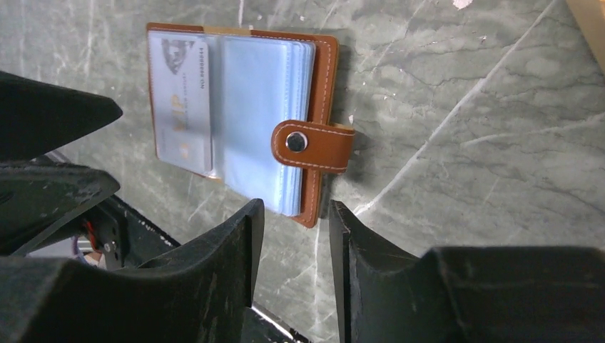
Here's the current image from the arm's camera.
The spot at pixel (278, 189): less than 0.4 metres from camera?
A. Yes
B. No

A

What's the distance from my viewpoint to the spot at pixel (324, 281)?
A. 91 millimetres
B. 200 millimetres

B

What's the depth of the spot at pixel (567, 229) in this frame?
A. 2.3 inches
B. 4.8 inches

B

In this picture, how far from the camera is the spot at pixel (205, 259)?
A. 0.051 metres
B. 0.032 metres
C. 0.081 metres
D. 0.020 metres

C

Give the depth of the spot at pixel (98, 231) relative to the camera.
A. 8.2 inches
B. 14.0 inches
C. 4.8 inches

B

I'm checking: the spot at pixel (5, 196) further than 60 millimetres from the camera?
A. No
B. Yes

B

